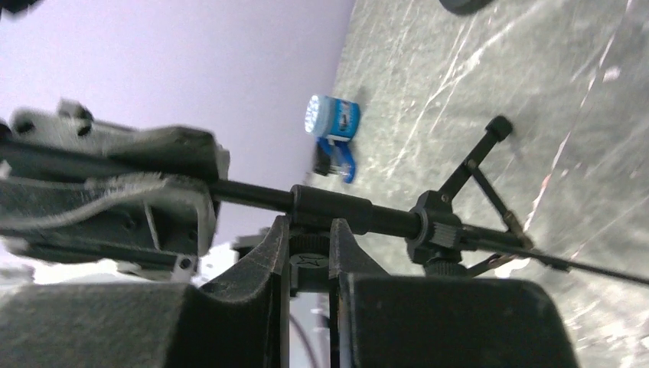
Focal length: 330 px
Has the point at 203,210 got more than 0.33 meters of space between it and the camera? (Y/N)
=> N
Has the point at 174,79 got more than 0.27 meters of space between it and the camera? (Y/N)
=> Y
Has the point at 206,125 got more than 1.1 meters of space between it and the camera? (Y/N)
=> N
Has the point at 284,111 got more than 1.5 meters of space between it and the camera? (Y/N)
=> N
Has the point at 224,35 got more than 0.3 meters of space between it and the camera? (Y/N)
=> Y
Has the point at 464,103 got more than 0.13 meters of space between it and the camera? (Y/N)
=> Y
